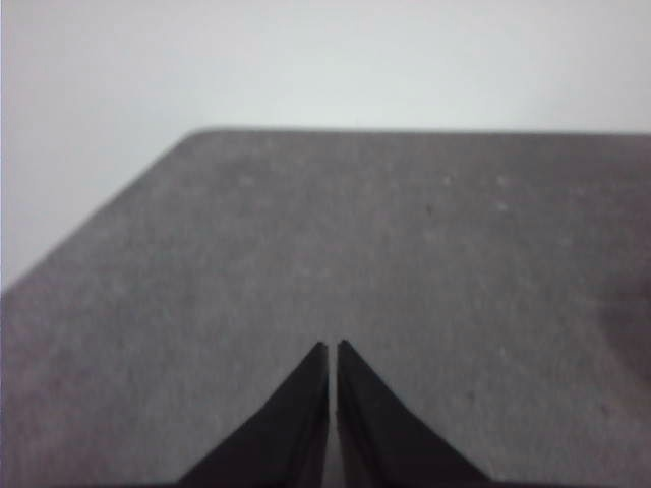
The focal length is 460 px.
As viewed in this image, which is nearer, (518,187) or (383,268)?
(383,268)

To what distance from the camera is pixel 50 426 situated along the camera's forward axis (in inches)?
9.78

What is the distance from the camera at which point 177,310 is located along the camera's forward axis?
0.33m

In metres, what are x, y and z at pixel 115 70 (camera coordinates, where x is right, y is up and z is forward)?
(-0.317, 0.254, 0.678)

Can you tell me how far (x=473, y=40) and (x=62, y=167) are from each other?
26.06 inches

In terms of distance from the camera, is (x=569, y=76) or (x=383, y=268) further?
(x=569, y=76)

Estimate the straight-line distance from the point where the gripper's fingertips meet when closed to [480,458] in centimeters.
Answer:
15.3

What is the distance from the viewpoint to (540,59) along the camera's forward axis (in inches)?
25.68

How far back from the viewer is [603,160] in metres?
0.60

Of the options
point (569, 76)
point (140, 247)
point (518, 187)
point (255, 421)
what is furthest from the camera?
point (569, 76)

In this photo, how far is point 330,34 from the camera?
645 millimetres

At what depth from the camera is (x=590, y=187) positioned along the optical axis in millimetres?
525

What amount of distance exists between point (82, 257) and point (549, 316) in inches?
14.77

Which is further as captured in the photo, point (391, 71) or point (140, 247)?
point (391, 71)

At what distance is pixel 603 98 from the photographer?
0.68 m

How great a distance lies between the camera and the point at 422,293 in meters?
0.35

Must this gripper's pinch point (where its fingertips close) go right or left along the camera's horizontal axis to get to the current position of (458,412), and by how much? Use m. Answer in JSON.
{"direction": "right", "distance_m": 0.068}

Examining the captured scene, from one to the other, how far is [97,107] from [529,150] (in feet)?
2.08

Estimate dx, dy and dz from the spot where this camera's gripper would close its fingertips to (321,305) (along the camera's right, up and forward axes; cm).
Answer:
(-0.9, -1.5, 21.5)

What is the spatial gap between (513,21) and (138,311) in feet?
1.96

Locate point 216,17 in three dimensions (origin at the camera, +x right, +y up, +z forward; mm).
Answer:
(-161, 313, 640)

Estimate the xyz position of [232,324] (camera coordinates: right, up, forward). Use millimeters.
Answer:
(-70, -56, 320)

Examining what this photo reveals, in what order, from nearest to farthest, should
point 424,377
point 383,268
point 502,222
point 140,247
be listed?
point 424,377
point 383,268
point 140,247
point 502,222

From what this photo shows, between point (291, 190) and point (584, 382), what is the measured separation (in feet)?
1.11

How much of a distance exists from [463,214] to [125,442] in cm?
35.5

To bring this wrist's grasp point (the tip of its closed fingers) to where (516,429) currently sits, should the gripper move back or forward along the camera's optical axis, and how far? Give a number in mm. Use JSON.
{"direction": "forward", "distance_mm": 124}

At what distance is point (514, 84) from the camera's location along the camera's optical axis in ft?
2.20
